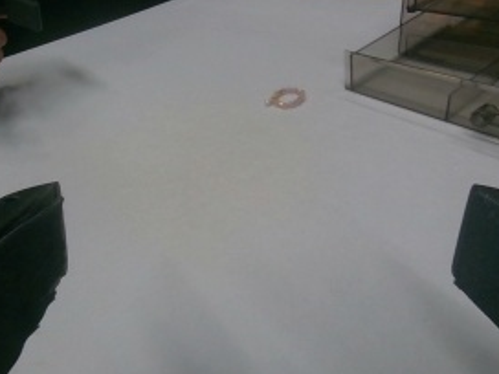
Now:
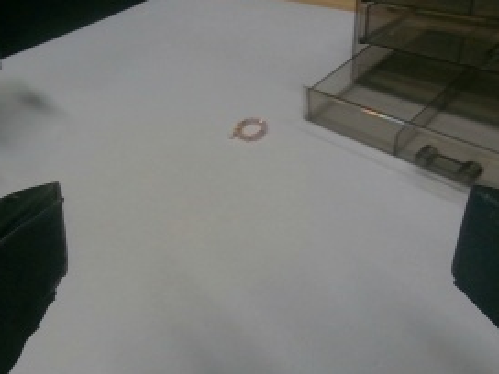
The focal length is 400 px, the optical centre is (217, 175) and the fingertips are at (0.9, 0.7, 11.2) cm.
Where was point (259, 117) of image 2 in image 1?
[297, 87]
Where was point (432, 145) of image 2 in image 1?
[491, 104]
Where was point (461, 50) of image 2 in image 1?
out of view
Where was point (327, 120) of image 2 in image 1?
[371, 89]
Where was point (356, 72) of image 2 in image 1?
[404, 44]
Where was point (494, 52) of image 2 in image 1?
out of view
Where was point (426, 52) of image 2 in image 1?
[484, 13]
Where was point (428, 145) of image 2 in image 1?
[487, 104]
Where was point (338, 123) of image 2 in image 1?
[383, 92]
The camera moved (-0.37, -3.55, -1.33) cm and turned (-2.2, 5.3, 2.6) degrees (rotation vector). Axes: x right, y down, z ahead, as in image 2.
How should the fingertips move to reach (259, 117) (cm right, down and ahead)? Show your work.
Same point in image 1: (297, 87)
Lens distortion: small
Without the rotation = (297, 87) rotated by (2.2, -5.3, -2.6) degrees = (255, 69)
Shift in y = 69 - 117 = -48 px
Pixels from centre = 69 - 175 = -106 px
Depth = (focal length * move down - pixels from centre * move ahead) / shift = (400 * (-3.55) - (-106) * (-1.33)) / (-48) = (-1420 - 140.98) / (-48) = -1560.98 / (-48) = 32.5 cm
Right of the camera = (x - centre x) * depth / focal length = (259 - 217) * 32.5 / 400 = 3.4 cm
Down from the camera = (y - centre y) * depth / focal length = (117 - 175) * 32.5 / 400 = -4.7 cm
From the fingertips = (right, down, depth) - fingertips = (3.4, -4.7, 32.5) - (0.9, 0.7, 11.2) = (2.5, -5.4, 21.3) cm
Between the fingers? no
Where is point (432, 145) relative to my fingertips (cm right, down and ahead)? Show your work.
Same point in image 1: (491, 104)
Lens distortion: small
Without the rotation = (491, 104) rotated by (2.2, -5.3, -2.6) degrees = (438, 81)
Shift in y = 81 - 145 = -64 px
Pixels from centre = 81 - 175 = -94 px
Depth = (focal length * move down - pixels from centre * move ahead) / shift = (400 * (-3.55) - (-94) * (-1.33)) / (-64) = (-1420 - 125.02) / (-64) = -1545.02 / (-64) = 24.1 cm
Right of the camera = (x - centre x) * depth / focal length = (432 - 217) * 24.1 / 400 = 13.0 cm
Down from the camera = (y - centre y) * depth / focal length = (145 - 175) * 24.1 / 400 = -1.8 cm
From the fingertips = (right, down, depth) - fingertips = (13.0, -1.8, 24.1) - (0.9, 0.7, 11.2) = (12.1, -2.5, 12.9) cm
Between the fingers? no
